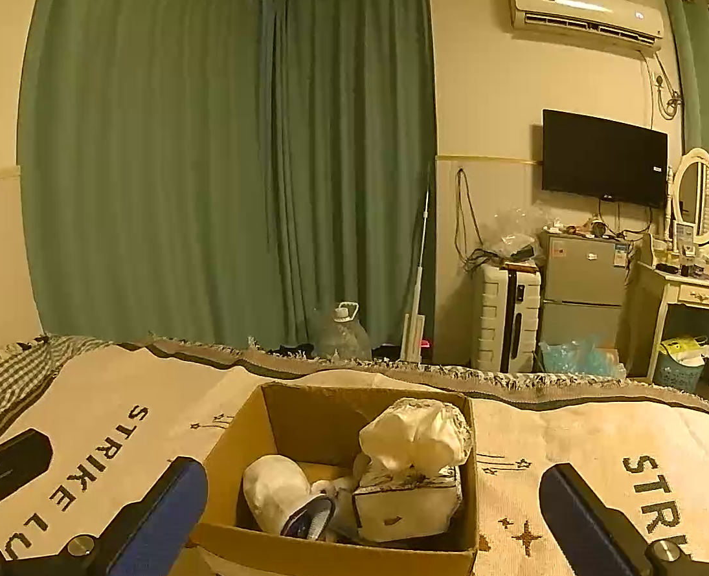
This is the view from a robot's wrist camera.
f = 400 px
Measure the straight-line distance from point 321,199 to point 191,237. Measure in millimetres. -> 891 millimetres
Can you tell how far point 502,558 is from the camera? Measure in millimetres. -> 286 millimetres
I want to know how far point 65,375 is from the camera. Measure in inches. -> 25.3 inches
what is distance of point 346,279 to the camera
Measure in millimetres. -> 2331 millimetres
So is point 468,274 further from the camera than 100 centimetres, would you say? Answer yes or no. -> yes
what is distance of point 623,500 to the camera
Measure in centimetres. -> 29.8 centimetres
